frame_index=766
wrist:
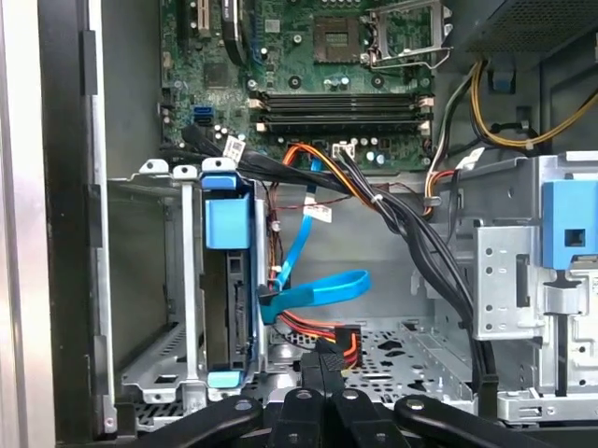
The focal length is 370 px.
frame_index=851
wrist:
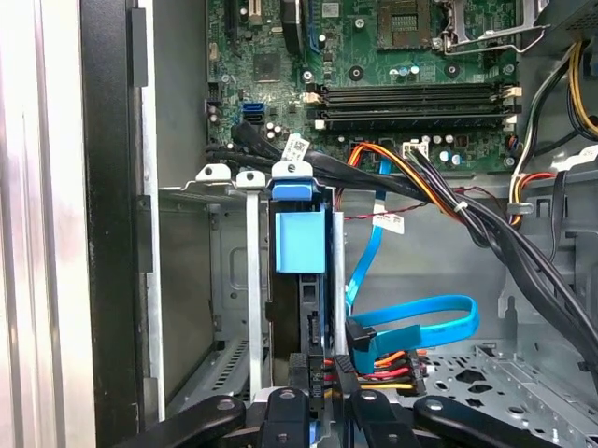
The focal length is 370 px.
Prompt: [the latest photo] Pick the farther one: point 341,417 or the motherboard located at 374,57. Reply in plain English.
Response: That's the motherboard located at 374,57.

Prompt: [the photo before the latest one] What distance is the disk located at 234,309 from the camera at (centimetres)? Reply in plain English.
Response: Maybe 20.3 centimeters.

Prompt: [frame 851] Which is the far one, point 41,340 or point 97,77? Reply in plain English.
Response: I'd go with point 41,340.

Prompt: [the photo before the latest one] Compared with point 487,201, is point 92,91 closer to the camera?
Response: yes

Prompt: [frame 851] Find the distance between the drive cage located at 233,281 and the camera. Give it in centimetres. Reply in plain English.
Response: About 31.9 centimeters.

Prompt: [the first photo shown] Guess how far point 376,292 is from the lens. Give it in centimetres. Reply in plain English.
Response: About 35.7 centimeters.

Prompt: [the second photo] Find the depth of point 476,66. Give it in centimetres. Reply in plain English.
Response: About 28.8 centimeters.

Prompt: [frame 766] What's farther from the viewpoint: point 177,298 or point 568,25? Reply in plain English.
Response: Point 177,298 is deeper.

